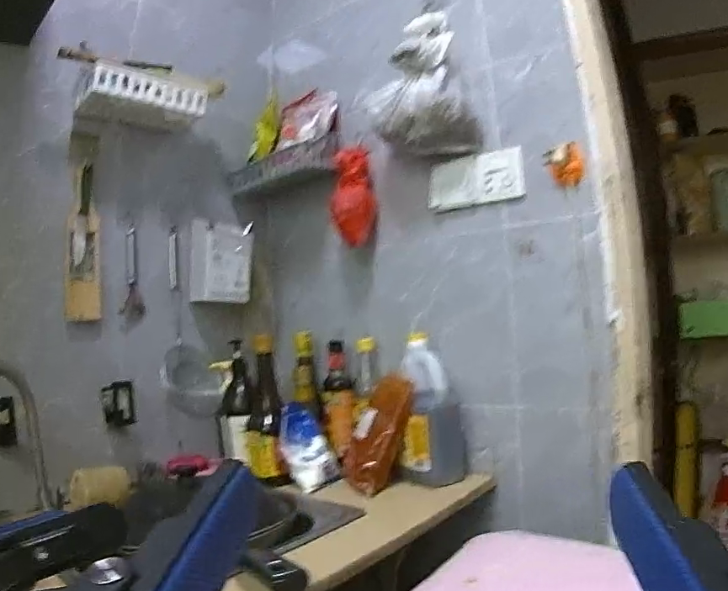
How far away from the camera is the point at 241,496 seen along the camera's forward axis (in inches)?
4.25

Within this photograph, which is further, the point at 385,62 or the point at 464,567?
the point at 385,62

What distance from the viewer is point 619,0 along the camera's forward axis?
1.363 m

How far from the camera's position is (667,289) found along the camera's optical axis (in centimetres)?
149.8

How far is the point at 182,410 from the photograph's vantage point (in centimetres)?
96.5

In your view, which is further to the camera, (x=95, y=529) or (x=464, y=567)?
(x=464, y=567)

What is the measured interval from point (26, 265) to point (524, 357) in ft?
2.817

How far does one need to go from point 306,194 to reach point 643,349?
2.439ft

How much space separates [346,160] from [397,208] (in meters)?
0.138

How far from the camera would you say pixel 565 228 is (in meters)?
0.756

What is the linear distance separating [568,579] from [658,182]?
1549 millimetres

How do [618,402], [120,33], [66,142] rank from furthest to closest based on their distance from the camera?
[120,33], [66,142], [618,402]

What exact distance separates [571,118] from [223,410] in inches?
31.57

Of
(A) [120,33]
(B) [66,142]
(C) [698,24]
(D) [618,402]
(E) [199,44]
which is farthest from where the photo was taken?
(C) [698,24]

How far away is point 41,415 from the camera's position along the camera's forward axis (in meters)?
0.750

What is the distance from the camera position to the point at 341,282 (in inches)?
40.97

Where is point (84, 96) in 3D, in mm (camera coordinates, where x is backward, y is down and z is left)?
(-780, -357, 506)

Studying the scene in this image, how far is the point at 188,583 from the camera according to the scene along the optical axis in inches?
3.16

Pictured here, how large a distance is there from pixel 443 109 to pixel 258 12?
722 mm

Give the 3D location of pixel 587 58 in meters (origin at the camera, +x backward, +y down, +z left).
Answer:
(-0.731, -0.398, -0.353)

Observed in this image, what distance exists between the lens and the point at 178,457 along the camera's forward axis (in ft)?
3.067

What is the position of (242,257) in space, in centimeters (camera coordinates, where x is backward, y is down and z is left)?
(-104.1, -7.8, 24.9)

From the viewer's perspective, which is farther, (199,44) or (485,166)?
(199,44)
